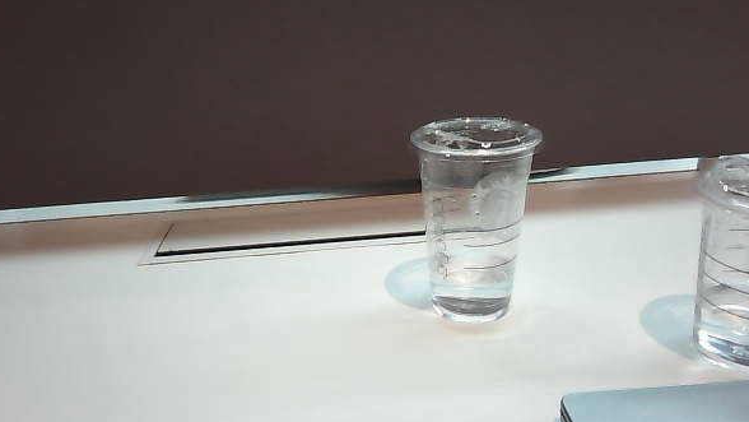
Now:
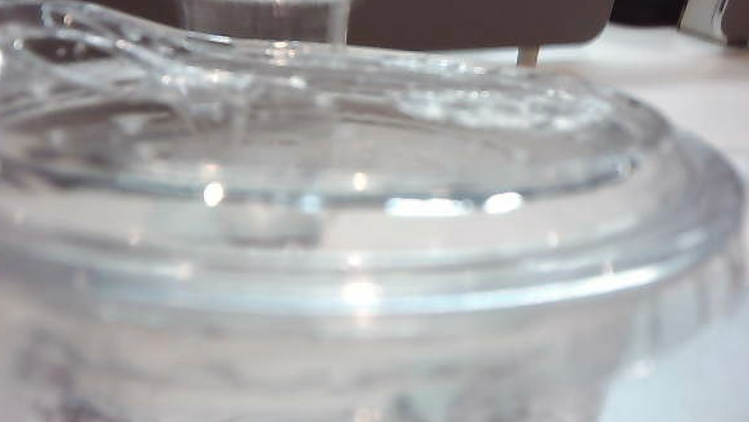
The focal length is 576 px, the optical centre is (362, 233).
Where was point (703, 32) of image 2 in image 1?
out of view
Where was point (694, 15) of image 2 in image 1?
out of view
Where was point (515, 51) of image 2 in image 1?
[696, 159]
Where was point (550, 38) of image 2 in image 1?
[733, 148]
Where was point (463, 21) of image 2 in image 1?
[641, 136]
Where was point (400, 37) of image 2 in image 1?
[581, 152]
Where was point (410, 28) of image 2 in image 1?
[591, 145]
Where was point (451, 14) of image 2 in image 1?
[629, 132]
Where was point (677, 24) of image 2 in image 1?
out of view
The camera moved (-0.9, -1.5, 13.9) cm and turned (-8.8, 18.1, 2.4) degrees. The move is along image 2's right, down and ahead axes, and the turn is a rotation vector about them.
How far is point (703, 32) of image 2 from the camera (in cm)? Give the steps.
Match in image 1: out of view, so can't triangulate
Depth ≈ 89.7 cm
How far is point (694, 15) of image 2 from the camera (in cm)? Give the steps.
Match in image 1: out of view, so can't triangulate
Depth ≈ 90.6 cm
